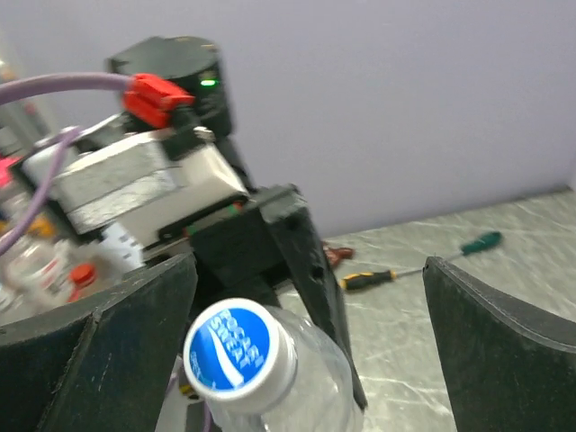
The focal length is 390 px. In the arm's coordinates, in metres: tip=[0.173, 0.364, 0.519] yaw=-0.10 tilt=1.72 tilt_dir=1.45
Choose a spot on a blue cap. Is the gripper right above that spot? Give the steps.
Blue cap: pixel (227, 355)
Spot straight below the gripper: below the picture
Error right in the picture: about -0.021 m
Error up in the picture: about -0.041 m (measured in the arm's xy plane; from this camera angle, the point appears above the landing spot)
Picture right, in the arm's axes = (cos(yaw), sin(yaw)) = (cos(-0.10), sin(-0.10)) = (0.995, -0.100)
Picture up, in the arm's axes = (-sin(yaw), cos(yaw)) = (0.100, 0.995)
Move = error right * picture right + error up * picture up = -0.021 * (0.995, -0.100) + (-0.041) * (0.100, 0.995) = (-0.025, -0.039) m
Goal = tip + move = (0.173, 0.364) + (-0.025, -0.039) = (0.148, 0.325) m
Distance to move = sqrt((-0.025)^2 + (-0.039)^2) = 0.046 m
Lined up (within 0.02 m)? 0.046 >= 0.02, so no
